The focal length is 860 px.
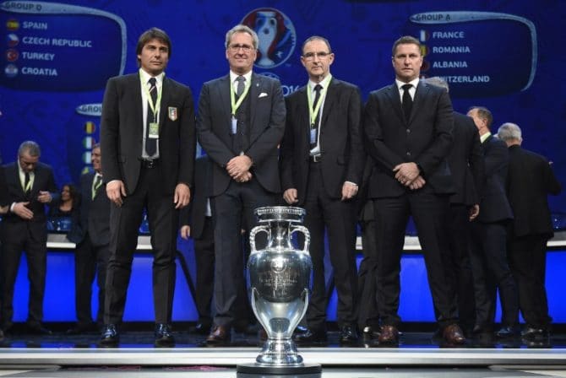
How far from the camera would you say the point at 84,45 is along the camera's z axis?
26.6 ft

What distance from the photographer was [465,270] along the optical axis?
5.77 meters

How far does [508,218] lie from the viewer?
19.7 feet

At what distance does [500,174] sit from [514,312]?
1001 millimetres

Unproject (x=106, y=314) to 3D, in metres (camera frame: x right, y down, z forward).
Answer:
(-0.94, 0.67, 4.56)

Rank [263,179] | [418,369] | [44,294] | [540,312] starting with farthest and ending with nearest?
[44,294]
[540,312]
[263,179]
[418,369]

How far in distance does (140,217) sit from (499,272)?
2.76 meters

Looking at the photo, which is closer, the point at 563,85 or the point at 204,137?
the point at 204,137

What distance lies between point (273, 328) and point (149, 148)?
1.42 metres

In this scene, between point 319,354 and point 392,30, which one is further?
point 392,30

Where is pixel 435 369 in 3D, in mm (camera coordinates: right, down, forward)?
(701, 830, 3949)

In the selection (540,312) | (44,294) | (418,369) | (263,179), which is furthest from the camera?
(44,294)

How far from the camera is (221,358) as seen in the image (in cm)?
393

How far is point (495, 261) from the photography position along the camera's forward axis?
6062 millimetres

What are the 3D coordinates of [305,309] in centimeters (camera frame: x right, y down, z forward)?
(10, 51, 367)

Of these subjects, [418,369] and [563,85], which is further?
[563,85]

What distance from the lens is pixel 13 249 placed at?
6.98 meters

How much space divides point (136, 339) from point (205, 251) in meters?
1.40

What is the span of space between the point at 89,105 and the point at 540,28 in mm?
4255

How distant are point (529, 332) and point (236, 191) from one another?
2.39 meters

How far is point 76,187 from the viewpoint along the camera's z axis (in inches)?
310

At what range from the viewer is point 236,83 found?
15.7 feet

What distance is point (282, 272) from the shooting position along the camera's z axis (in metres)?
3.57
